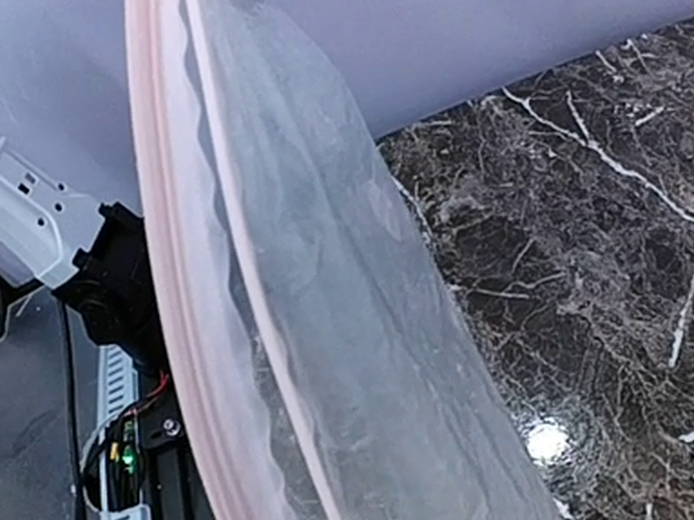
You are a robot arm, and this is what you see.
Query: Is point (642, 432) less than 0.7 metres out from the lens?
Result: Yep
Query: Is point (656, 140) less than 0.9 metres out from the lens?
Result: Yep
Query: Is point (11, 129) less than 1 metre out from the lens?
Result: Yep
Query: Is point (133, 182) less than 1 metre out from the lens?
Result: Yep
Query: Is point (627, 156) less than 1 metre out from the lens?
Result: Yep
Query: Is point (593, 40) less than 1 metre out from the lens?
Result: Yep
